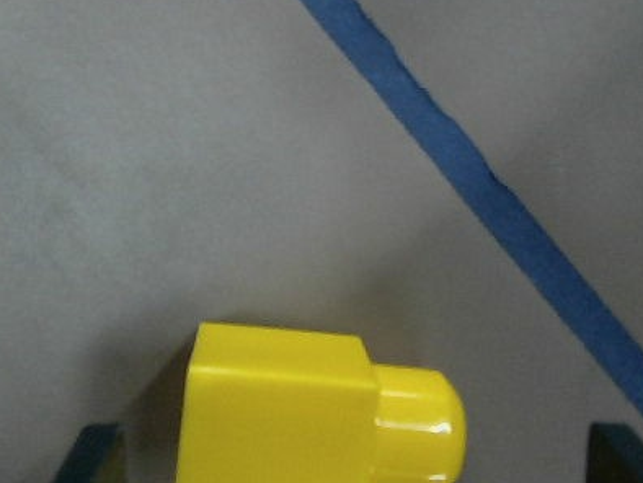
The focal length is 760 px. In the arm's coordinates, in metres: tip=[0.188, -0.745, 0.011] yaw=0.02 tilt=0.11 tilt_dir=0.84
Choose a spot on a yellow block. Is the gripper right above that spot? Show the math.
Yellow block: pixel (301, 429)
Spot straight below the gripper: (361, 434)
Error right in the picture ~ -0.014 m
Error up in the picture ~ 0.006 m
Picture right, in the arm's axes = (cos(yaw), sin(yaw)) = (cos(0.02), sin(0.02)) = (1.000, 0.020)
Picture up, in the arm's axes = (-sin(yaw), cos(yaw)) = (-0.020, 1.000)
Move = error right * picture right + error up * picture up = -0.014 * (1.000, 0.020) + 0.006 * (-0.020, 1.000) = (-0.014, 0.006) m
New position = tip + move = (0.188, -0.745) + (-0.014, 0.006) = (0.174, -0.739) m
Length of the move = sqrt((-0.014)**2 + 0.006**2) = 0.015 m
Lined up (within 0.02 m)? 0.015 < 0.02, so yes
